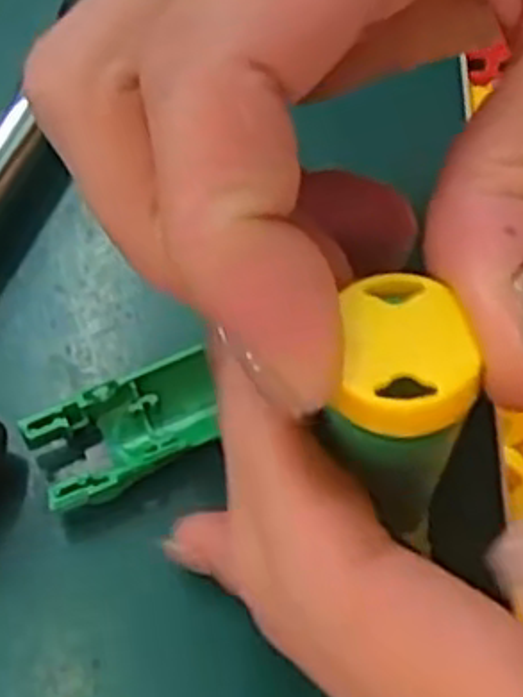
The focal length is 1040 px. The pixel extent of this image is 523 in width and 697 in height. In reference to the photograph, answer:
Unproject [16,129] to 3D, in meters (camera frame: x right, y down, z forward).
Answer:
(-0.052, -0.047, 0.215)

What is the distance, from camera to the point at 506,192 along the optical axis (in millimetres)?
128

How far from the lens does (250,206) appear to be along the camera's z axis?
0.115 m

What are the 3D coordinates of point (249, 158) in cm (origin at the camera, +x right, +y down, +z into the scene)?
(-0.1, -2.1, 11.4)

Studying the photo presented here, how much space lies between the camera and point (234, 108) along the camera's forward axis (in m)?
0.113

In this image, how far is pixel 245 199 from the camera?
0.377 feet

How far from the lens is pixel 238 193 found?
4.52 inches

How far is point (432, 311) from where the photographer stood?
0.417ft

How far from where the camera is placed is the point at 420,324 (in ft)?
0.414

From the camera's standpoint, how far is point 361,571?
127mm

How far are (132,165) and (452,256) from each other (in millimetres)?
41

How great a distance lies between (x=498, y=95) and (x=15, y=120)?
0.115m

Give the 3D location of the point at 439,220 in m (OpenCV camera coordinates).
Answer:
(0.022, -0.016, 0.133)

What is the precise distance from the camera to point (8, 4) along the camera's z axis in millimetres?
248
